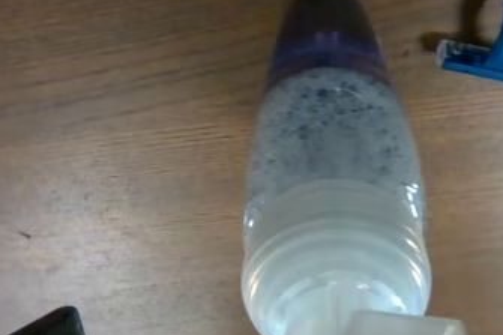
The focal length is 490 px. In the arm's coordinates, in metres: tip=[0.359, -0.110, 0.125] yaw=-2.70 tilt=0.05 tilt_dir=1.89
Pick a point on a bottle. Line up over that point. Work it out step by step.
Bottle: at (332, 173)
Where the gripper would land: (320, 331)
Gap right in the picture ≈ 0.002 m
Gap up in the picture ≈ 0.021 m
Picture right, in the arm's axes = (cos(yaw), sin(yaw)) = (cos(-2.70), sin(-2.70)) = (-0.904, -0.427)
Picture up, in the arm's axes = (-sin(yaw), cos(yaw)) = (0.427, -0.904)
Move = gap right × picture right + gap up × picture up = 0.002 × (-0.904, -0.427) + 0.021 × (0.427, -0.904) = (0.007, -0.020) m
Target = tip + move = (0.359, -0.110) + (0.007, -0.020) = (0.366, -0.130) m
Length of the move = √(0.007² + (-0.020)²) = 0.021 m
Lined up before moving (within 0.02 m)? 0.021 ≥ 0.02, so no
